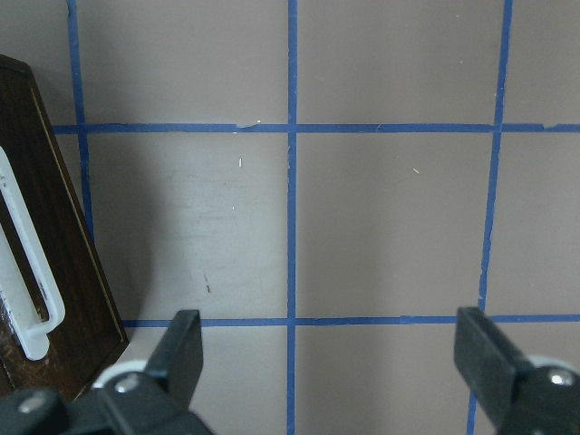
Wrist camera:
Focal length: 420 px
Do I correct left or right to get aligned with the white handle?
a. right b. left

b

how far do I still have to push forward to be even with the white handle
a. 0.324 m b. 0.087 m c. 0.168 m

c

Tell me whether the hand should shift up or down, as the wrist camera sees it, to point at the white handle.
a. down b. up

a

